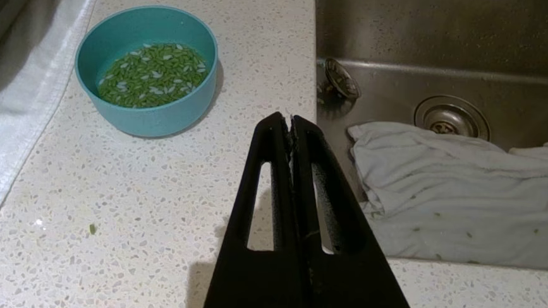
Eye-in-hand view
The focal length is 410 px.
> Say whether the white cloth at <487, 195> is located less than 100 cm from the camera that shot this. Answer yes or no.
yes
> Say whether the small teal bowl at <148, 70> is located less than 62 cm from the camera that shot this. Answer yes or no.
yes
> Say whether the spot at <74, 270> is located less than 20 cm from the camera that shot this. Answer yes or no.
no
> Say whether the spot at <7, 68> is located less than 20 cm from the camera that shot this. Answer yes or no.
no
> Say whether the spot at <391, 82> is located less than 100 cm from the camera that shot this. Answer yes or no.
yes
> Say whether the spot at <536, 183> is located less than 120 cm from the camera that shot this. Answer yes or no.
yes
